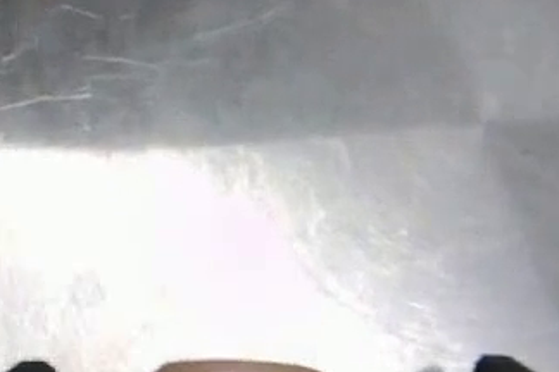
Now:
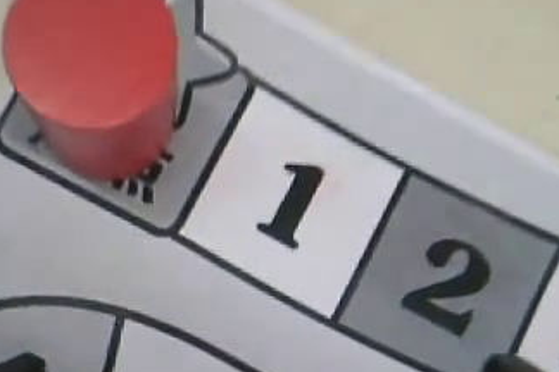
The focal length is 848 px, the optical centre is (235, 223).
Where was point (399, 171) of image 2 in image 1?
out of view
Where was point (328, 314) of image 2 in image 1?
out of view
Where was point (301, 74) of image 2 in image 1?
out of view
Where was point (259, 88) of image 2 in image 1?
out of view
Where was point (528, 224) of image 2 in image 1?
out of view
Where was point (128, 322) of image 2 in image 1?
out of view
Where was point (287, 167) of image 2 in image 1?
out of view
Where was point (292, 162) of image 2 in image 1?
out of view
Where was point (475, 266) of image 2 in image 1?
out of view
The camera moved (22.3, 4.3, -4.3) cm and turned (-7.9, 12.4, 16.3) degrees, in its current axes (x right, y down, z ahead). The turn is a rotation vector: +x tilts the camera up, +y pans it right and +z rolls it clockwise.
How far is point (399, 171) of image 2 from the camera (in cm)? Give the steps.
Match in image 1: out of view, so can't triangulate
Estimated depth: about 22.7 cm
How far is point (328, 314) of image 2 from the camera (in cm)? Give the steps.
Match in image 1: out of view, so can't triangulate
Estimated depth: about 22.1 cm
